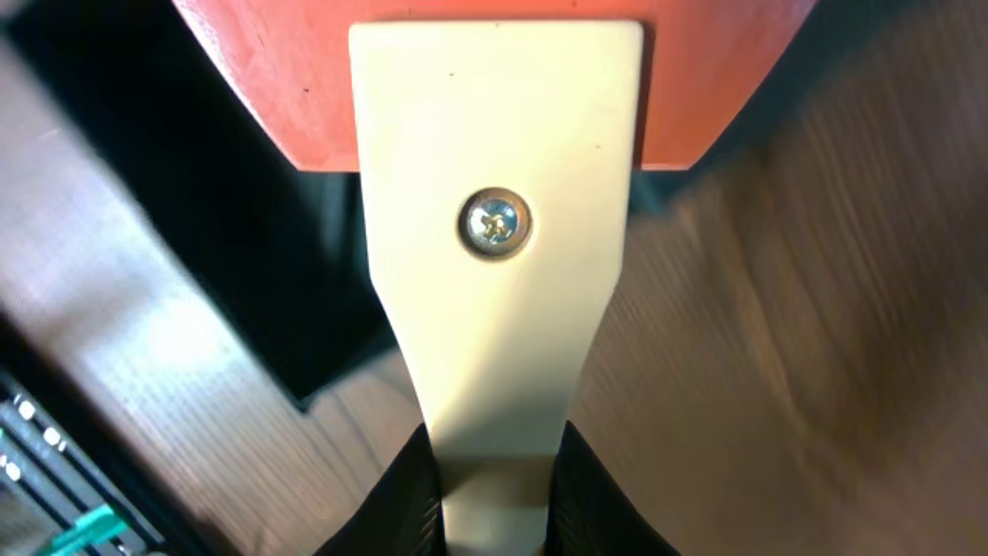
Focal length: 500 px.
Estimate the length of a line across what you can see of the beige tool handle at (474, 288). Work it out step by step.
True span ≈ 3.1 cm
Endpoints: (375, 288), (612, 288)
Span in pixels = 612 - 375 = 237 px
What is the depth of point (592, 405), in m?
0.320
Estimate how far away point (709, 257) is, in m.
0.291
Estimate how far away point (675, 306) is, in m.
0.300
